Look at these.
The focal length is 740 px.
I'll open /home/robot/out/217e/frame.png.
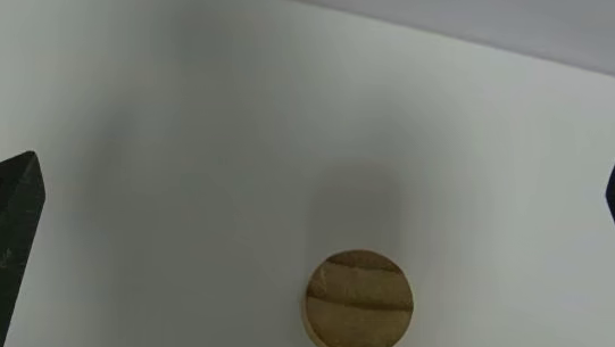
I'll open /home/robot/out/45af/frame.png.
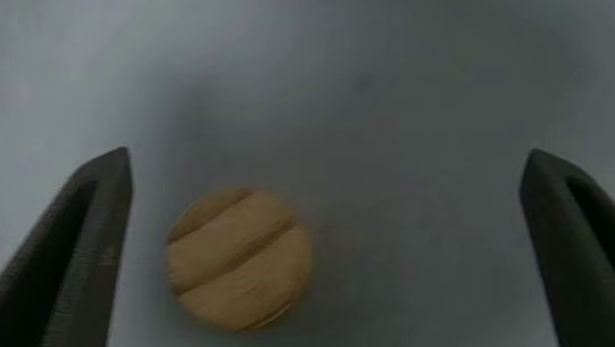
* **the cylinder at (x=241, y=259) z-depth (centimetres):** 18
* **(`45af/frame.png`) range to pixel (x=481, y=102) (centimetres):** 20
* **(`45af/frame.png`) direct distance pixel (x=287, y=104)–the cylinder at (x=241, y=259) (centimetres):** 4
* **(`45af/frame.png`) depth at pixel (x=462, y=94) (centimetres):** 20
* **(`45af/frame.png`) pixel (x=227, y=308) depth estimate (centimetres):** 18
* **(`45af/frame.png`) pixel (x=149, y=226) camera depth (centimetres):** 19
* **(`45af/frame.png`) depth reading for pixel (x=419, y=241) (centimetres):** 19
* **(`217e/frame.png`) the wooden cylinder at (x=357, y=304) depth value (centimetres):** 24
